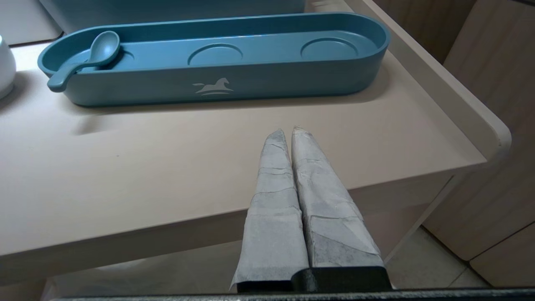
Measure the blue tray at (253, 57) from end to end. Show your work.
Physical span ≈ 38.3 cm
Edge pixels: (39, 67), (384, 51)
Span in pixels = √((384 − 39)² + (67 − 51)²) = 345 px
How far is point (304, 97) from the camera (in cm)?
32.0
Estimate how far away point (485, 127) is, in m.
0.244
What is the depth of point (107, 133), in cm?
30.1
